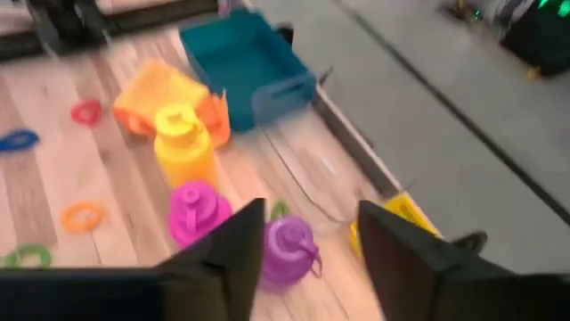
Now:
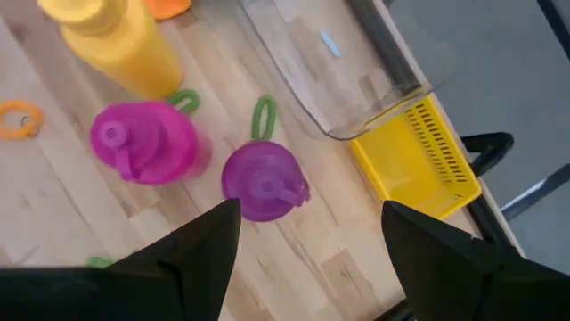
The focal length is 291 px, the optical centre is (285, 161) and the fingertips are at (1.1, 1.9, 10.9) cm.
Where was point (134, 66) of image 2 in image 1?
[193, 170]
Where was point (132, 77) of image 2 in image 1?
[189, 178]
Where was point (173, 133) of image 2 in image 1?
[221, 205]
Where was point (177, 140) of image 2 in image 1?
[223, 212]
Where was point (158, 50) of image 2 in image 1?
[209, 162]
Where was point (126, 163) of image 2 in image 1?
[193, 217]
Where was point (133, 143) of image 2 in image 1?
[200, 204]
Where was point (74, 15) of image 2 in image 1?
[173, 132]
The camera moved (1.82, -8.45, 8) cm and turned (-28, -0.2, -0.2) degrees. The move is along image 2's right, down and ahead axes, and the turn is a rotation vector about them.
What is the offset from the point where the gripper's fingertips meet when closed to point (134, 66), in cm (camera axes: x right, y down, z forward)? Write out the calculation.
In image 1: (193, 170)
Lens distortion: small
With the camera's turn undone = (193, 170) rotated by (28, 0.2, 0.2) degrees = (184, 17)
Disparity in x = 184 - 134 = 50 px
Pixels from centre = 184 - 285 = -101 px
Depth = (focal length * move right - pixels from centre * move ahead) / disparity = (291 * 1.82 - (-101) * 8) / 50 = (529.62 - (-808)) / 50 = 1337.62 / 50 = 26.8 cm
Right of the camera = (x - centre x) * depth / focal length = (134 - 285) * 26.8 / 291 = -13.9 cm
Down from the camera = (y - centre y) * depth / focal length = (66 - 161) * 26.8 / 291 = -8.7 cm
From the fingertips = (right, down, depth) - fingertips = (-13.9, -8.7, 26.8) - (1.1, 1.9, 10.9) = (-15.0, -10.6, 15.9) cm
Would closing now pinch that exact spot? no
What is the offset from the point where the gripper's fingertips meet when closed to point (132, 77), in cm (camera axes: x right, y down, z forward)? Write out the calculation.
In image 1: (189, 178)
Lens distortion: small
With the camera's turn undone = (189, 178) rotated by (28, 0.2, 0.2) degrees = (181, 27)
Disparity in y = 27 - 77 = -50 px
Pixels from centre = 27 - 161 = -134 px
Depth = (focal length * move down - pixels from centre * move ahead) / disparity = (291 * (-8.45) - (-134) * 8) / (-50) = (-2458.95 - (-1072)) / (-50) = -1386.95 / (-50) = 27.7 cm
Right of the camera ~ -14.7 cm
Down from the camera ~ -8.1 cm
From the fingertips = (right, down, depth) - fingertips = (-14.7, -8.1, 27.7) - (1.1, 1.9, 10.9) = (-15.8, -10.0, 16.8) cm
Would closing now pinch that exact spot? no
